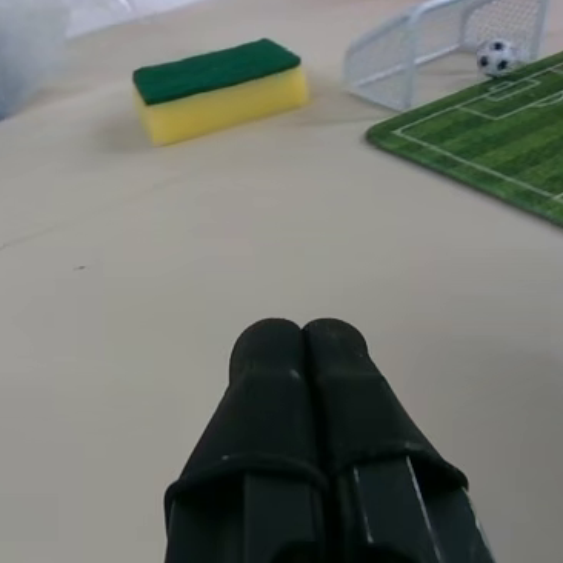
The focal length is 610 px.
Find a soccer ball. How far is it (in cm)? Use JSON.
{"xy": [496, 54], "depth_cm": 37.7}
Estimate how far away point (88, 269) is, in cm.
27.4
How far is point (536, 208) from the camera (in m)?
0.256
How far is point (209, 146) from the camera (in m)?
0.364
